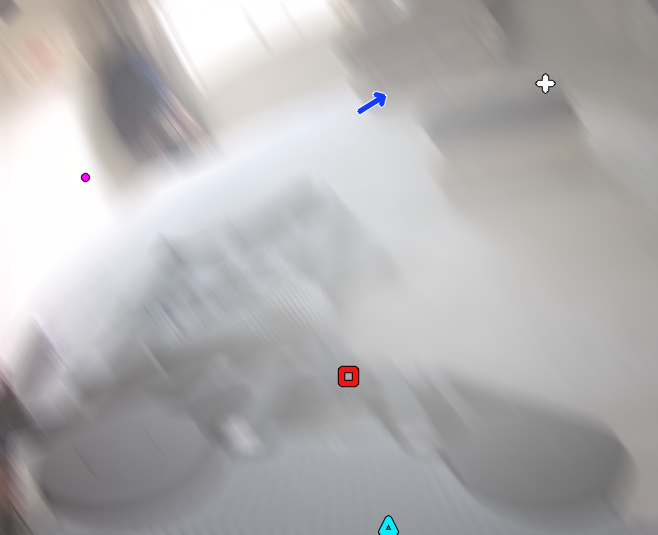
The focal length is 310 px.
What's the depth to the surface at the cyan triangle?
35 millimetres, roughly.
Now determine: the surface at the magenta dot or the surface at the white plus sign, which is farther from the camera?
My answer is the surface at the magenta dot.
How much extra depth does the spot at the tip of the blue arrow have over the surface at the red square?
Approximately 691 millimetres.
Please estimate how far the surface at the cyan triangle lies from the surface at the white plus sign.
~798 millimetres
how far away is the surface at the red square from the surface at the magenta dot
About 2559 millimetres apart.
